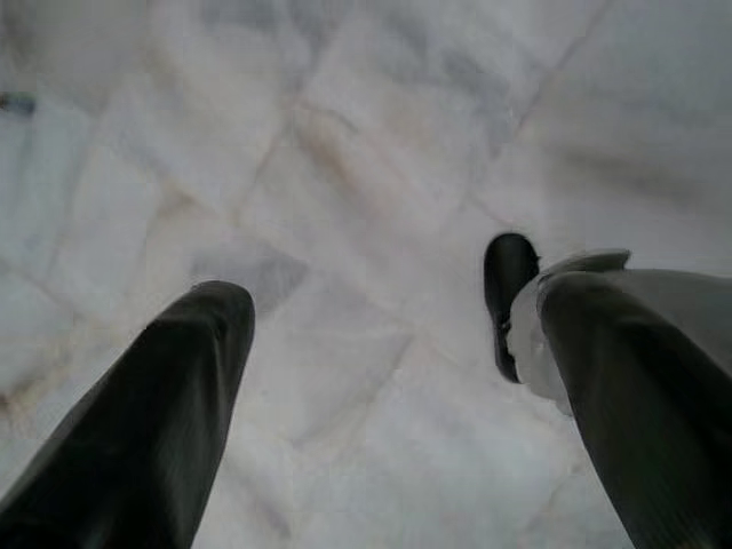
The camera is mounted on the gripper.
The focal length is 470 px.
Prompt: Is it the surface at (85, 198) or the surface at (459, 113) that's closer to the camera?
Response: The surface at (459, 113).

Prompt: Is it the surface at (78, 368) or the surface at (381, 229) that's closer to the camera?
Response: The surface at (381, 229).

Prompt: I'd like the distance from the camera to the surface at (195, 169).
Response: 67.5 cm.

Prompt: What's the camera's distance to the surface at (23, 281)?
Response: 74.6 cm.

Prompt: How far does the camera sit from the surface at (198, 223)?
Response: 67.8 cm.

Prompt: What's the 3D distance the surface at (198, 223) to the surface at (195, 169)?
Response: 7.8 cm.

